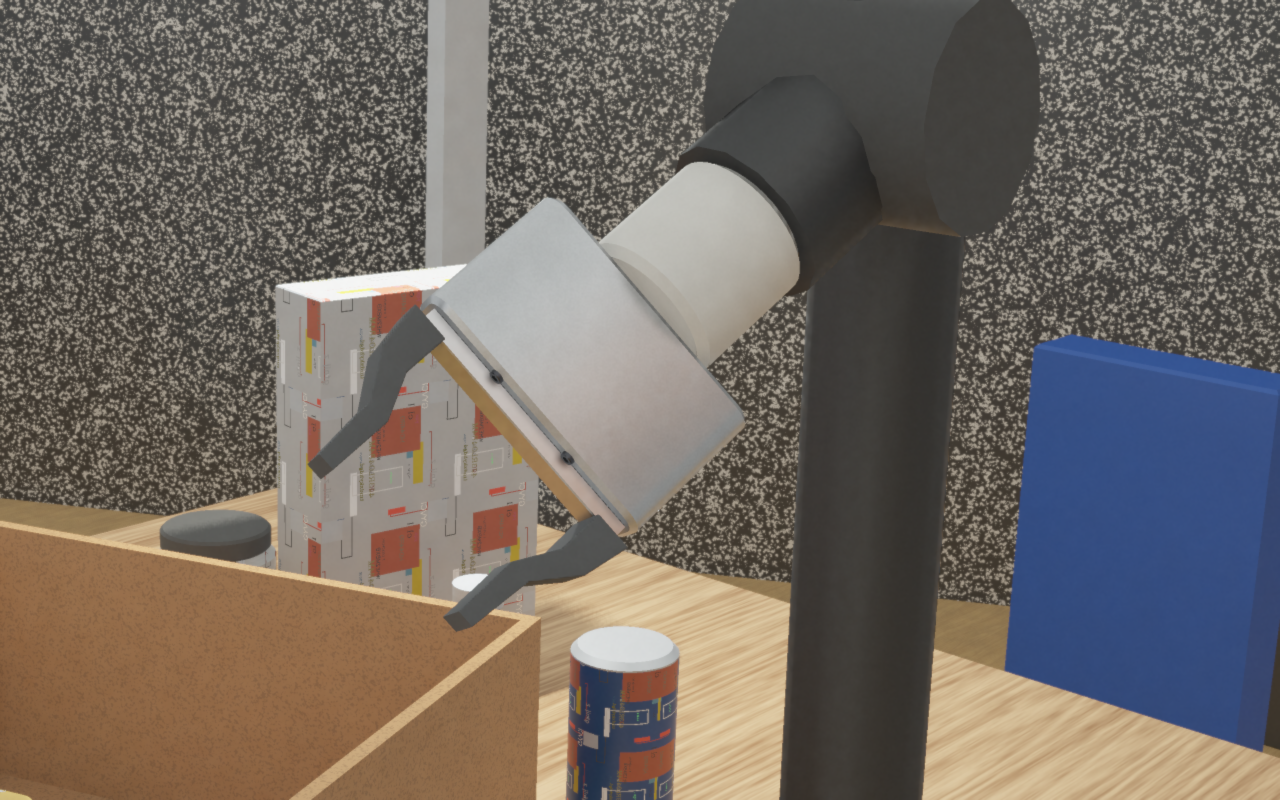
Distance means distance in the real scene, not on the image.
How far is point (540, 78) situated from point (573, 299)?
135.34 inches

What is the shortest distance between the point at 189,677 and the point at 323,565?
0.122 meters

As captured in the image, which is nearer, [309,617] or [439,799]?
[439,799]

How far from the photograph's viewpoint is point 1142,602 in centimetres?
201.8

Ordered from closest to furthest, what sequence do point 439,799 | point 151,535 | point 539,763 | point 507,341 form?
point 507,341 → point 439,799 → point 539,763 → point 151,535

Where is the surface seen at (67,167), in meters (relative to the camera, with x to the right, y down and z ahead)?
(-1.250, -0.508, 4.265)

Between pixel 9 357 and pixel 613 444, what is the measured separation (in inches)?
159.21

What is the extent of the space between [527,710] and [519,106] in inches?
119.94

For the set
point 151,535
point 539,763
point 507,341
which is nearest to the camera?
point 507,341

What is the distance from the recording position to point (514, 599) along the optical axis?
1365mm

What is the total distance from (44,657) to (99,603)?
0.197ft

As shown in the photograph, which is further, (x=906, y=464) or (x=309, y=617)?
(x=309, y=617)

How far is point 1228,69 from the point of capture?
146.35 inches

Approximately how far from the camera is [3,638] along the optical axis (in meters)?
1.217

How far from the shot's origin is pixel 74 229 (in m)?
4.297

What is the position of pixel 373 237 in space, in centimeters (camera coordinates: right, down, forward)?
(-56.7, -34.6, 415.6)

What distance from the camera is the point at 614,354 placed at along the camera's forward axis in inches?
24.59

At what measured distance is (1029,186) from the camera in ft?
12.621

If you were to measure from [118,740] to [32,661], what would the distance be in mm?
74

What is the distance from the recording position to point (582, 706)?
116.5 centimetres

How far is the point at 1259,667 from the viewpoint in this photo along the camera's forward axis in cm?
198.8

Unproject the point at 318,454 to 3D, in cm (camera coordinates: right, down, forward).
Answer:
(-9.7, 1.6, 59.1)
